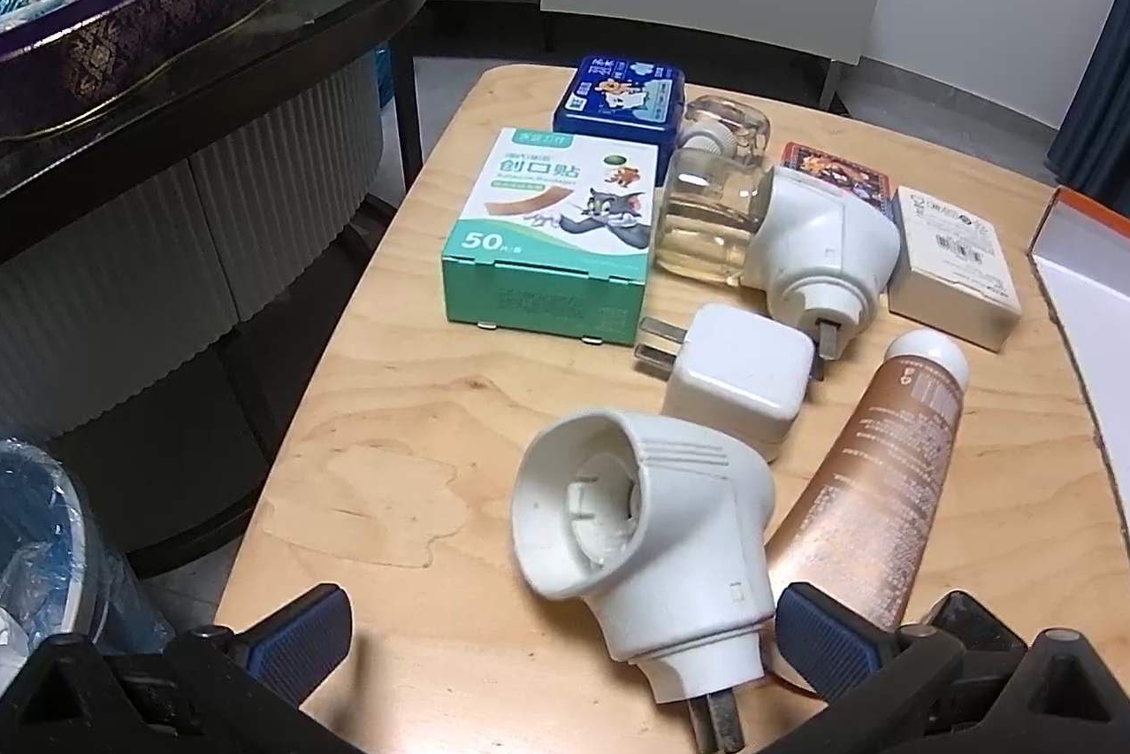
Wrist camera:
### Determine the physical width of the teal bandage box.
Approx. 73 millimeters

### How far into the scene is the teal bandage box, counting from the camera?
Approx. 232 millimeters

### Distance from camera: which is greater, the white fitting at column 610, row 479 or the white plug adapter at column 737, row 375?
The white plug adapter

